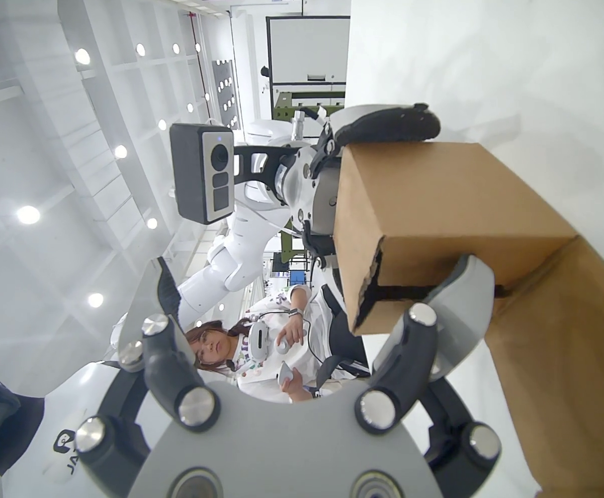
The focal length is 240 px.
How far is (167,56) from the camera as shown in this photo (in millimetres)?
4672

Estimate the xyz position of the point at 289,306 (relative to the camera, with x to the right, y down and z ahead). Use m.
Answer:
(-0.051, 0.242, 1.045)

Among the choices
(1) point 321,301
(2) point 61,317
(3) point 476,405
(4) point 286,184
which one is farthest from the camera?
(2) point 61,317

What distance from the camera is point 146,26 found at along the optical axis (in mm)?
4097

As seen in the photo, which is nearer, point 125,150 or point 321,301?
point 321,301

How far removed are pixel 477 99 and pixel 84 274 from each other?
5467mm

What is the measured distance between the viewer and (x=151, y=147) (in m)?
4.674

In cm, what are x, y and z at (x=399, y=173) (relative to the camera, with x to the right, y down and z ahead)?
(4.6, -3.6, 10.9)

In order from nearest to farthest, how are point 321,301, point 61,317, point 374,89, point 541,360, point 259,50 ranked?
point 541,360 < point 374,89 < point 321,301 < point 61,317 < point 259,50

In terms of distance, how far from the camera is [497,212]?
91 millimetres

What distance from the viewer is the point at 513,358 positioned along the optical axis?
0.359ft

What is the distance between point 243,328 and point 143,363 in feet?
3.438

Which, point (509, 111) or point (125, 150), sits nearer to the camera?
point (509, 111)

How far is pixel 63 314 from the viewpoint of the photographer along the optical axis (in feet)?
11.693

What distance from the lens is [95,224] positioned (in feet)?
13.587

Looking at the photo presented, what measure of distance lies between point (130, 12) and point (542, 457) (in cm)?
650.1

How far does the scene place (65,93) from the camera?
3308 millimetres

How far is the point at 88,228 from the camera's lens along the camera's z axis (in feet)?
13.175

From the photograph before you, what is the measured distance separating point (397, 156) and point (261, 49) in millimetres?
6561

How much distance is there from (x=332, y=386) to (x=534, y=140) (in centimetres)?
98.8

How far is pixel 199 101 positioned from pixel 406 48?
7.095 meters

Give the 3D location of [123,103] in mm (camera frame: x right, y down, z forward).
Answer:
(-3228, -2634, 4024)
